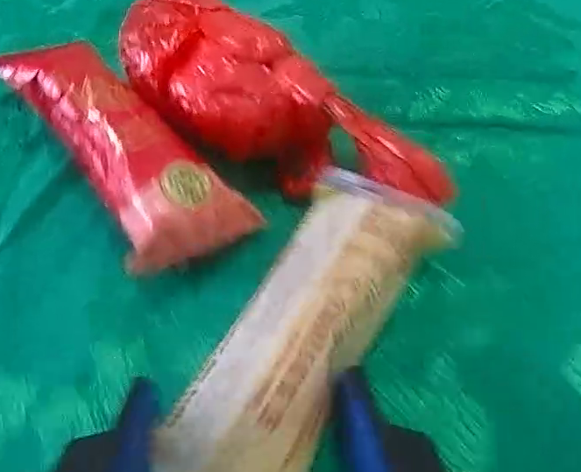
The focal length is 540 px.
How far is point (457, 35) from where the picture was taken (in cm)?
21.5

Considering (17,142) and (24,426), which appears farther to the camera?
(17,142)

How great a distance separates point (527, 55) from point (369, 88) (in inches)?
3.01

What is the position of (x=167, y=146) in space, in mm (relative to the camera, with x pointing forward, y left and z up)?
(146, 34, 25)

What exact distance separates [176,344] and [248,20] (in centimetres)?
10.7

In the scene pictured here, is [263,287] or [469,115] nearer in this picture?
[263,287]

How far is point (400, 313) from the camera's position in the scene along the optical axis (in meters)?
0.138

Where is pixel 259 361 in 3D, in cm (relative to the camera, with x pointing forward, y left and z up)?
(11.4, 0.6, -2.7)

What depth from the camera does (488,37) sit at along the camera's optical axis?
8.43 inches

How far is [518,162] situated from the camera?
0.168m

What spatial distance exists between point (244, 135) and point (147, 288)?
5.1cm

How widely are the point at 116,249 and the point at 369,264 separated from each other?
7.6 centimetres

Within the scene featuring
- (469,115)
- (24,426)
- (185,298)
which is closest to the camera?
(24,426)

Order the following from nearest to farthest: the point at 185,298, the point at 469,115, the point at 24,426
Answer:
1. the point at 24,426
2. the point at 185,298
3. the point at 469,115

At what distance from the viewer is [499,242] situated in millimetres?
150

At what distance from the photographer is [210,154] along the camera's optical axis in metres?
0.174

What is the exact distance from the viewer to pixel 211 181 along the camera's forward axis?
144 millimetres

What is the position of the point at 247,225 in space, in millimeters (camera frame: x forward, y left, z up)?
(148, 12, 3)

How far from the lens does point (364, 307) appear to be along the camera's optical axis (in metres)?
0.124

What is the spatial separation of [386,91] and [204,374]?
12.5 centimetres

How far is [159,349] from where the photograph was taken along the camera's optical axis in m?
0.135

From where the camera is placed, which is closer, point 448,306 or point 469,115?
point 448,306

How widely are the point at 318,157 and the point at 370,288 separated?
0.050m
